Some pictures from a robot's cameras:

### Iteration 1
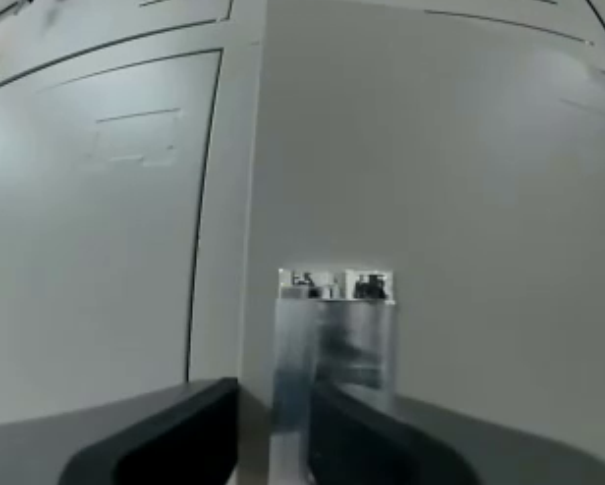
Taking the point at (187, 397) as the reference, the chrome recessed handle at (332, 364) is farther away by 3.5cm.
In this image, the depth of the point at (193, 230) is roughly 14.4cm.
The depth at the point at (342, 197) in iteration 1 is 13.5cm.
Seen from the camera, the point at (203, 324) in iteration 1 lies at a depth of 13.4cm.

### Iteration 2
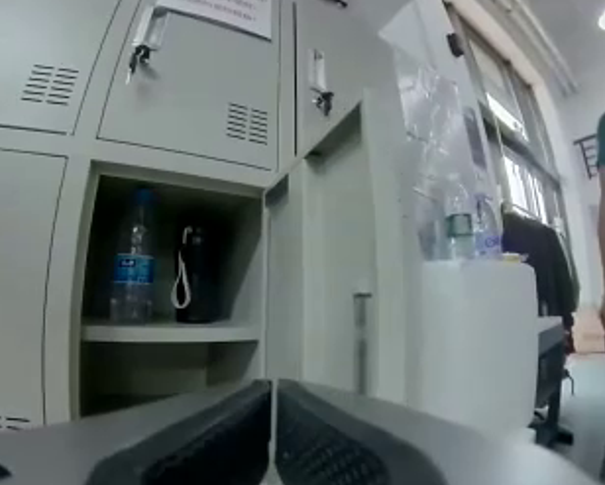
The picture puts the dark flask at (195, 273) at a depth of 49.9cm.
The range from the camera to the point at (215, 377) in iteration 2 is 54.4cm.
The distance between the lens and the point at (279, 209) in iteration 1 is 13.4cm.

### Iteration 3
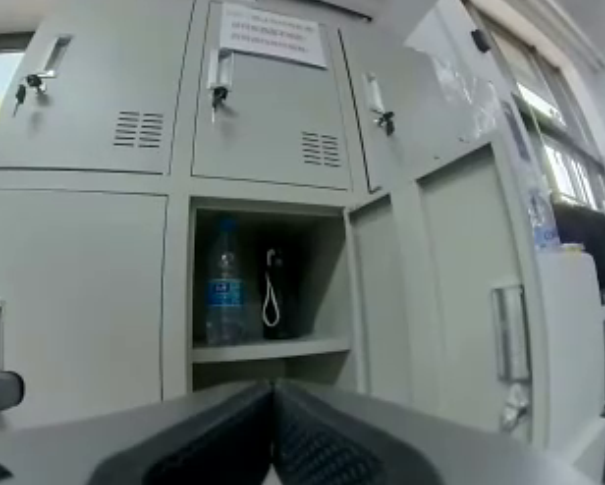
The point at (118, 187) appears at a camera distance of 35.0cm.
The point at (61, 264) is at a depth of 30.0cm.
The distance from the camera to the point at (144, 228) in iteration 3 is 35.1cm.
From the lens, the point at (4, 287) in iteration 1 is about 14.4cm away.
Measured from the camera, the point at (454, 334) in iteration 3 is 31.0cm away.
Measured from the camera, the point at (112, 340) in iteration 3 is 30.5cm away.
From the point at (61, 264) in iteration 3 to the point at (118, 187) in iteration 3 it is 12.5cm.
